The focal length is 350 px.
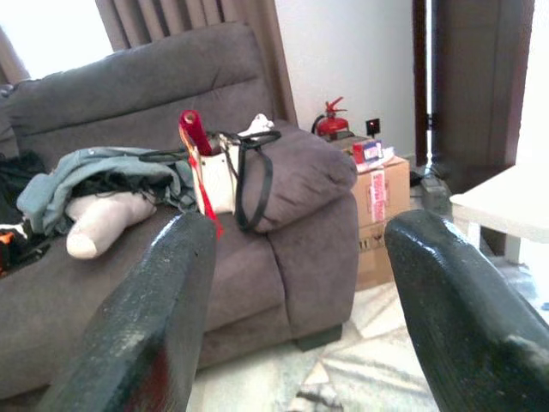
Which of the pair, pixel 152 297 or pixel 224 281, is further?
pixel 224 281

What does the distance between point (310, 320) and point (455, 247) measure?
923 mm

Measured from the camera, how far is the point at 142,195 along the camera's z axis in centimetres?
91.2

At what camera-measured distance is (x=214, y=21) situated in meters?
1.397

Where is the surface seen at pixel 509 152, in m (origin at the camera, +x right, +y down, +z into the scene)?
(0.712, -0.159, 1.054)

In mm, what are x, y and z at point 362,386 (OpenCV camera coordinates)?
(222, 467, 885)

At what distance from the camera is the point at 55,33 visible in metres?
1.325

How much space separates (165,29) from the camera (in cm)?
139.3

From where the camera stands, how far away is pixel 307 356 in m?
0.998

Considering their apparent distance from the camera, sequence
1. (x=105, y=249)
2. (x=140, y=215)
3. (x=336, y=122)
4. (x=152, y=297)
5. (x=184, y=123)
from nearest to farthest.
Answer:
(x=152, y=297) → (x=184, y=123) → (x=105, y=249) → (x=140, y=215) → (x=336, y=122)

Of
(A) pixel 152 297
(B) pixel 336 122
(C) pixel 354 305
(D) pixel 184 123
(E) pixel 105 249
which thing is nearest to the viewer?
(A) pixel 152 297

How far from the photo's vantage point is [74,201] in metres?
0.903

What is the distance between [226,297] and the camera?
81.7 cm

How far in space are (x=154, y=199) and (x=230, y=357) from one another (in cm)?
47.5

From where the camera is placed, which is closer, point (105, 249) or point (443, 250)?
point (443, 250)

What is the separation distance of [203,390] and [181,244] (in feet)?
3.379

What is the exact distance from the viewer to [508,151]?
1.052 metres

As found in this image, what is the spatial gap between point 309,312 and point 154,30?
120.0 centimetres

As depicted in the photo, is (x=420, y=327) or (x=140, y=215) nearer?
(x=420, y=327)

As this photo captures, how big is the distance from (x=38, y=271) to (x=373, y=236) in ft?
3.061

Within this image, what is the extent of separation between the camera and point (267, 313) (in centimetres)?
90.4

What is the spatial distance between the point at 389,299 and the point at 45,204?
1046 millimetres

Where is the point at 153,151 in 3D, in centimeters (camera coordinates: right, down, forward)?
(-36.2, -15.7, 103.1)
